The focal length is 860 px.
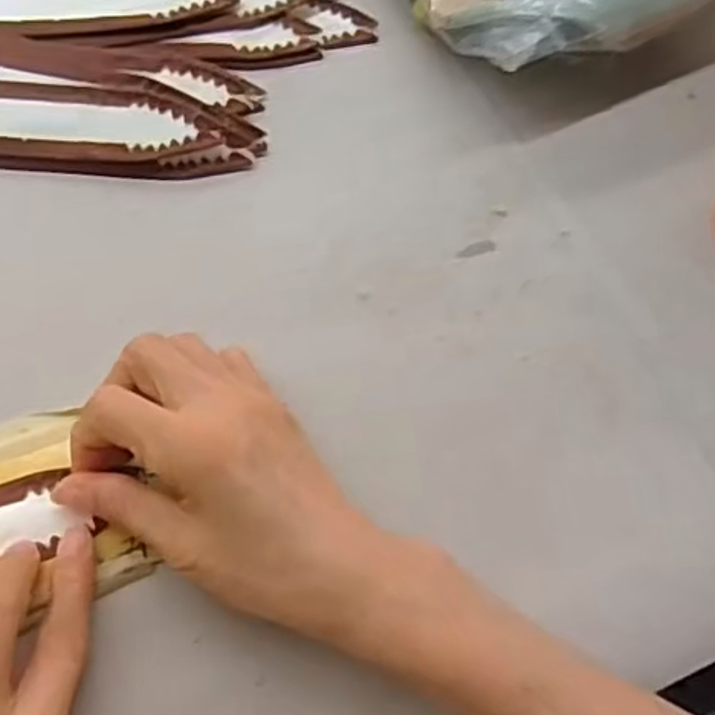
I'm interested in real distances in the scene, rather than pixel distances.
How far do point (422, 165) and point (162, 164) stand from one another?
12.8 centimetres

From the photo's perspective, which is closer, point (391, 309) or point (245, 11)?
point (391, 309)

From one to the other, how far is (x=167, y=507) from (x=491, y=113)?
0.892ft

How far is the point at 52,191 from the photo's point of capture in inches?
15.26

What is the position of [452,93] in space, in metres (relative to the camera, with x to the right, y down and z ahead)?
(0.048, -0.137, 0.454)

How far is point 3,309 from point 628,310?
28.7cm

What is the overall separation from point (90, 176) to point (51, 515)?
0.533 feet

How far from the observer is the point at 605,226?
0.44 meters

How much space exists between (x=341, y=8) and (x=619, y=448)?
0.865 feet

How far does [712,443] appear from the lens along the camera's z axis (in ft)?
1.29

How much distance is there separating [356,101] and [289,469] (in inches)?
8.67

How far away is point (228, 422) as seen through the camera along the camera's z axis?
11.73 inches

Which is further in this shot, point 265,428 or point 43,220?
point 43,220

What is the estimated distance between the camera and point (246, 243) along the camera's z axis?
0.40m

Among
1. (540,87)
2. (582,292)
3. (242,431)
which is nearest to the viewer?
(242,431)

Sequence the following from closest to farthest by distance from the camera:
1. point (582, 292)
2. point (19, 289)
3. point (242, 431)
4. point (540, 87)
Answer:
point (242, 431), point (19, 289), point (582, 292), point (540, 87)

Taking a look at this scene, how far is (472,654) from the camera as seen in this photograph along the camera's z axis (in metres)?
0.29

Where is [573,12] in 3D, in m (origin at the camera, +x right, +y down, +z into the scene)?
(0.101, -0.165, 0.423)

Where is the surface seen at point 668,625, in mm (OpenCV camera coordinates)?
(119, 104, 362)

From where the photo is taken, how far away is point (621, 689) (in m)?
0.30

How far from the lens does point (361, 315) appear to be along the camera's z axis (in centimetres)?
39.5

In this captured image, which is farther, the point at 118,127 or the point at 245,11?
the point at 245,11

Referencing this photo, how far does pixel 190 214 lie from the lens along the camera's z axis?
39.9cm
